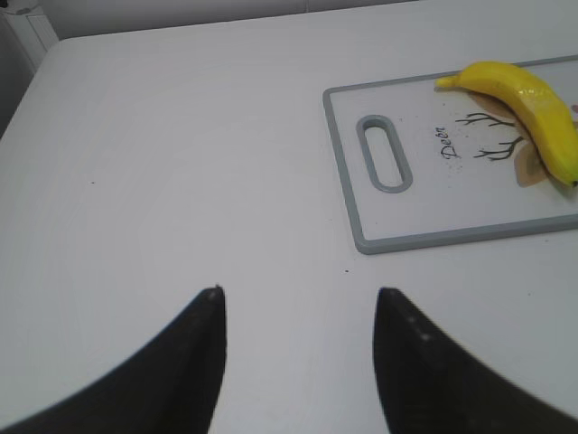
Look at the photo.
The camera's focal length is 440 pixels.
Would a 20 cm advance of the TCP along its approach vector fall short of the cutting board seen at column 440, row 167? (Y/N) Y.
Shift needed to aim at the banana, excluding any forward motion? I need it in cm. right by 23.6, up by 0.3
On which side, left or right, of the fingers is the cutting board? right
